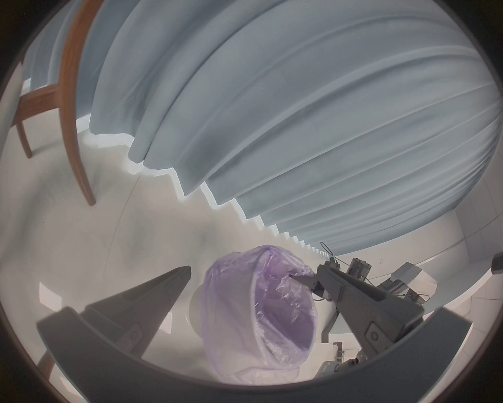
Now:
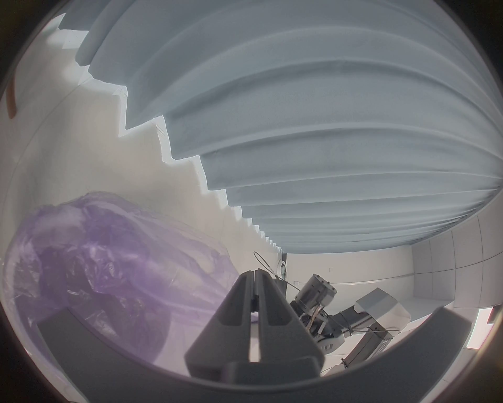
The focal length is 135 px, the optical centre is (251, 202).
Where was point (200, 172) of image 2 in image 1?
[238, 208]
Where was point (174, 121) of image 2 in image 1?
[212, 181]
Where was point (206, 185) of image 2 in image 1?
[244, 216]
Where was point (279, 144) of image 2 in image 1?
[286, 175]
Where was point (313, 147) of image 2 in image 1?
[310, 169]
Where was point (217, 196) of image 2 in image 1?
[254, 221]
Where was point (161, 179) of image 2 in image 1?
[214, 220]
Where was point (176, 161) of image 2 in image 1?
[221, 206]
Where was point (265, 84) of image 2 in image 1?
[261, 146]
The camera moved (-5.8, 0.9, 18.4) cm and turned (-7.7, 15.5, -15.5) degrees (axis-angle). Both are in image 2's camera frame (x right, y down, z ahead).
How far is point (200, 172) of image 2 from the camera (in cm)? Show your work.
Match in image 1: (238, 208)
Lens distortion: small
Corrected for the turn = (238, 208) rotated by (7.7, -15.5, 15.5) degrees = (201, 181)
Parallax in y = 181 - 172 = 9 px, too small to triangulate
Depth ~ 56.0 cm
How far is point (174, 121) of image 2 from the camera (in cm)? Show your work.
Match in image 1: (212, 181)
Lens distortion: too large to triangulate
Depth ~ 34.4 cm
